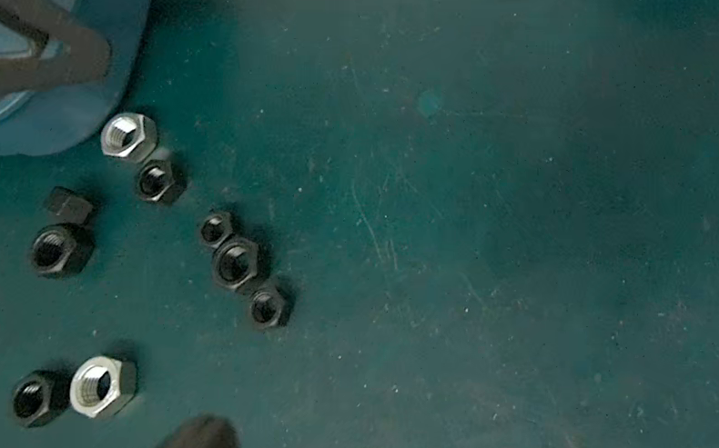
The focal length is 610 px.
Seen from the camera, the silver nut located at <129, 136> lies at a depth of 38.4 cm.
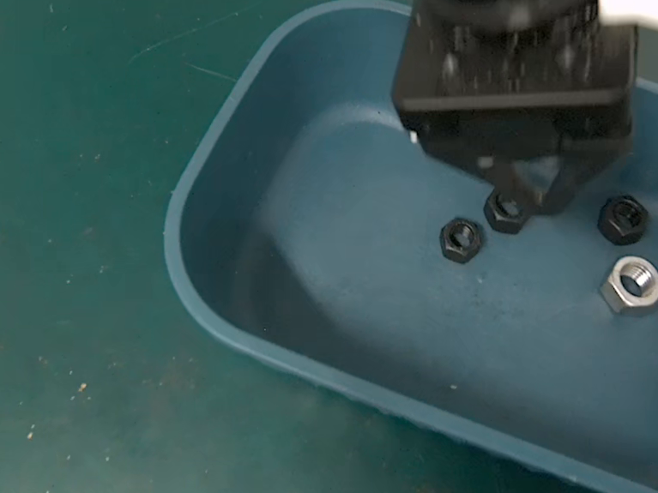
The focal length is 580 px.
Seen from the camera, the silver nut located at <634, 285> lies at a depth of 26.7 cm.
